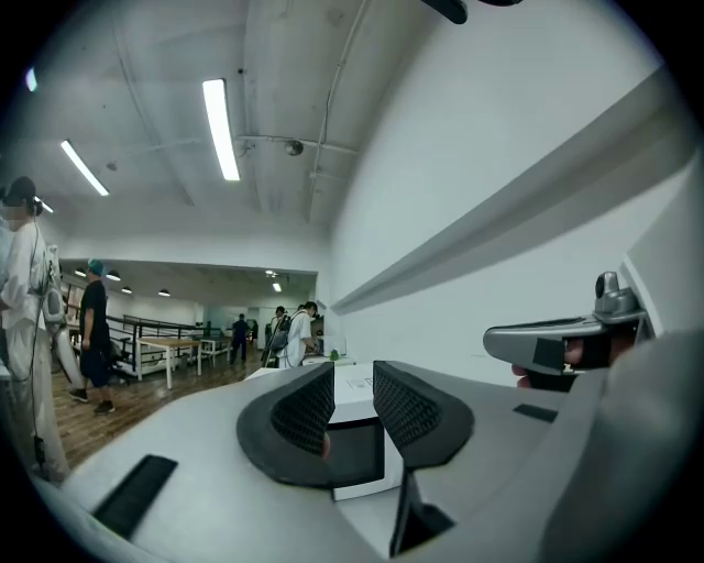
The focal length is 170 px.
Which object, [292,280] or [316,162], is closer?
[316,162]

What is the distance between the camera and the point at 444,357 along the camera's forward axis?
2.323 feet

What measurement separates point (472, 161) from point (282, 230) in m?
2.97

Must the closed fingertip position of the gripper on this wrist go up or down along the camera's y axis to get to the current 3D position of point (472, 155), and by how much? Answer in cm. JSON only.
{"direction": "up", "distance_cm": 49.7}

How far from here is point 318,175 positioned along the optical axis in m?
1.87

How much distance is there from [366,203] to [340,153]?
0.97 meters

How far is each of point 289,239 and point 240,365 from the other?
357.0 cm

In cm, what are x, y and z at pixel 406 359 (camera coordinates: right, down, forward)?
(34.2, 50.2, 98.8)

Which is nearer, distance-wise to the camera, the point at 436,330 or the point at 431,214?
the point at 431,214

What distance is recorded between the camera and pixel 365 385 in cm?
33.8

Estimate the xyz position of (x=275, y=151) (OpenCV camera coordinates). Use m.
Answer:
(-0.967, -1.622, 1.646)

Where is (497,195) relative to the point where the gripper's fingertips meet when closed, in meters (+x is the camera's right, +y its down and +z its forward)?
(0.432, -0.316, 0.268)

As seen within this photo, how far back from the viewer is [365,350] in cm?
159.7

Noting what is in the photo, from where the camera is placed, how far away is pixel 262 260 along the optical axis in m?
2.57

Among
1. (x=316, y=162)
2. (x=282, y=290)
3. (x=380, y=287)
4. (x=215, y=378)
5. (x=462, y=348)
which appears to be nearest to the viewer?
(x=462, y=348)

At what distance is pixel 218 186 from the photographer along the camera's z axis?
2.12m

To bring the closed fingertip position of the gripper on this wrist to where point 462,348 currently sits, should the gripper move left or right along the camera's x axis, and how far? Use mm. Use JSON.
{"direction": "right", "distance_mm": 471}

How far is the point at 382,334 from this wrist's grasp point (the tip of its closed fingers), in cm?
128.4

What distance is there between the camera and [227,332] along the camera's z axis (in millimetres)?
4086

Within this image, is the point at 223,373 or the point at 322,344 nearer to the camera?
the point at 322,344

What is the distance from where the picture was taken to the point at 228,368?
3201mm

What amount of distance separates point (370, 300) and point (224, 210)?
3131 millimetres

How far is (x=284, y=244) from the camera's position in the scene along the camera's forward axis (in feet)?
9.06

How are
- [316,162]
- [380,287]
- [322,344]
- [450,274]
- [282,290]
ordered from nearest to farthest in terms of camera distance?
[450,274]
[380,287]
[316,162]
[322,344]
[282,290]

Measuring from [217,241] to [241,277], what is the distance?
2248mm

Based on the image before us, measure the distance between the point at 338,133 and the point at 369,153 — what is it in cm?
52.5

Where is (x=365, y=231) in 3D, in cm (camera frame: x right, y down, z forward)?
(10.4, -41.9, 136.1)
